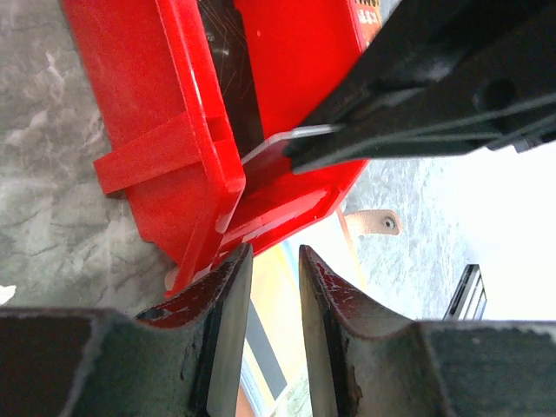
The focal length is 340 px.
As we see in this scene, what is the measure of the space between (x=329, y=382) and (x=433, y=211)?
0.462 meters

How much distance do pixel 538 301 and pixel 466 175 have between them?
262 millimetres

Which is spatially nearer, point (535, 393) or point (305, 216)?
point (535, 393)

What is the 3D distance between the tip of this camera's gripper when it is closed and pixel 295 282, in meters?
0.070

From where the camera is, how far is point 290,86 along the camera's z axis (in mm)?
193

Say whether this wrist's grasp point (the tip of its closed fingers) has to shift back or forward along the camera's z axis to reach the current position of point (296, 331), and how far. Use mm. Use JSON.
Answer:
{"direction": "forward", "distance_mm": 59}

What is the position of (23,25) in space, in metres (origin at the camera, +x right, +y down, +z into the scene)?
(-0.097, -0.071, 0.129)

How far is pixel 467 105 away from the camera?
3.49 inches

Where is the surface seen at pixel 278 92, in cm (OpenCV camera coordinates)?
(0.1, -6.9, 19.9)

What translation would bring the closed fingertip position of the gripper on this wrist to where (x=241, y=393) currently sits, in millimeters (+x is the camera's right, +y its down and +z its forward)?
(-20, 76, 26)

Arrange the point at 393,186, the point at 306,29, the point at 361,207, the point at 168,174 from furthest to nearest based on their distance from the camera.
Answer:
the point at 393,186, the point at 361,207, the point at 306,29, the point at 168,174

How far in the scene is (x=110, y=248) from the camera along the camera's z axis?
143mm

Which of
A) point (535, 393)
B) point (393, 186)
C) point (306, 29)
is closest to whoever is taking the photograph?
point (535, 393)

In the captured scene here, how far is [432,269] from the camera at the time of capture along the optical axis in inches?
17.32

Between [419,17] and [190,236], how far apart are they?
9.7cm

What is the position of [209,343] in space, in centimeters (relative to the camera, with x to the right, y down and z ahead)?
(-1.2, 2.5, 6.3)

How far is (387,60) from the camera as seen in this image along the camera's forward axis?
0.101 metres

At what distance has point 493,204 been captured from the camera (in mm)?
577

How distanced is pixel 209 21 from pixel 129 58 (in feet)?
0.282

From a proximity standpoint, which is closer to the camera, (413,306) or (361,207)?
(361,207)

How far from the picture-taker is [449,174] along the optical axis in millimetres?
561

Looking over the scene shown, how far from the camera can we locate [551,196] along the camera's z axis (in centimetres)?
52.7

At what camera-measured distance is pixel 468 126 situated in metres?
0.116

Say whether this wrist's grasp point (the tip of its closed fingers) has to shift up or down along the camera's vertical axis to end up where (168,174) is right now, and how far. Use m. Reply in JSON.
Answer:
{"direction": "up", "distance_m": 0.031}

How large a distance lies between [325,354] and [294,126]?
0.499 ft

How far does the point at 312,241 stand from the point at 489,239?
0.515 m

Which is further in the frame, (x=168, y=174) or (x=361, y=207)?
(x=361, y=207)
